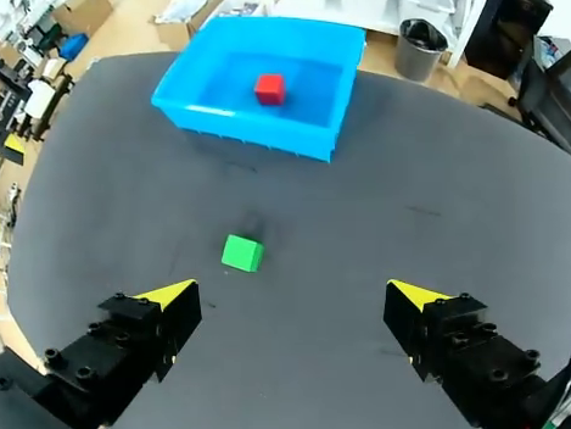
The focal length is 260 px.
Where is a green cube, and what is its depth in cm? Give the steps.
Position in the image: (242, 254)
Edges: (238, 269), (247, 239)
Apparent span = sqrt((247 - 238)**2 + (269 - 239)**2) = 31 px
True span ~ 3.0 cm
Distance = focal length * true span / apparent span = 260 * 3.0 / 31 = 25.2 cm
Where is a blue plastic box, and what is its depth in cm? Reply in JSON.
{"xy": [205, 93], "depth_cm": 33.5}
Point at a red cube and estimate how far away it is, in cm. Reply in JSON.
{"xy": [270, 87], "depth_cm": 29.0}
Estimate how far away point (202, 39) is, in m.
0.298
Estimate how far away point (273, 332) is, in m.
0.239
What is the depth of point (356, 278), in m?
0.249
